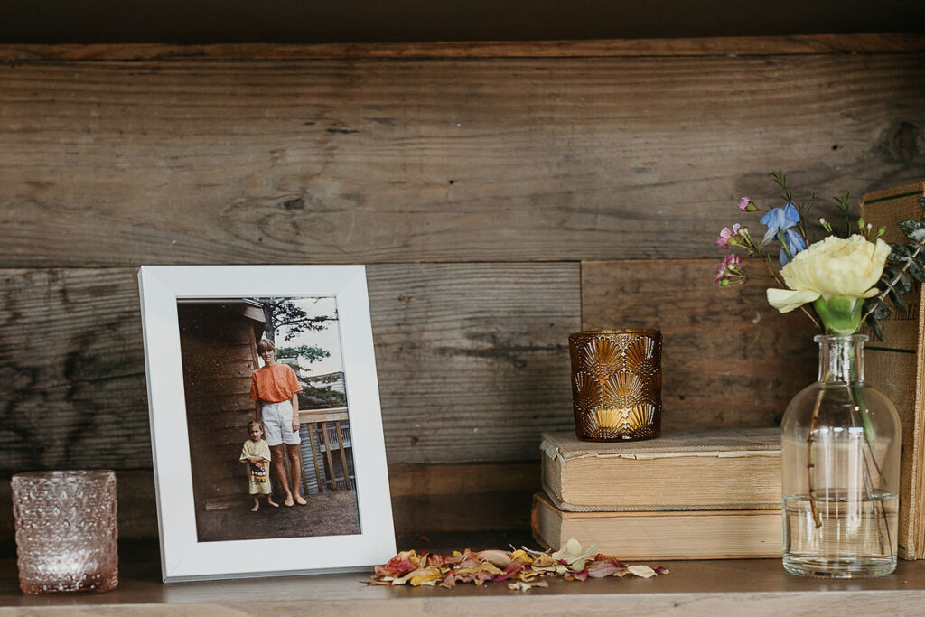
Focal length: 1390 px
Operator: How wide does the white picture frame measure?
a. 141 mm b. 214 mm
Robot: a. 141 mm
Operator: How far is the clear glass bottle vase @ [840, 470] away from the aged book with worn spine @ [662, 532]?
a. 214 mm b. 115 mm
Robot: b. 115 mm
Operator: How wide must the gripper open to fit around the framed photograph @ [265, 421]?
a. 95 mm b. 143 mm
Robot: b. 143 mm
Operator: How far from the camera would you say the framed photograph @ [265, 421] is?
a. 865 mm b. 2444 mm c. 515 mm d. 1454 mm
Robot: a. 865 mm
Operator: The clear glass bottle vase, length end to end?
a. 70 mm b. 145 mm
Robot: b. 145 mm
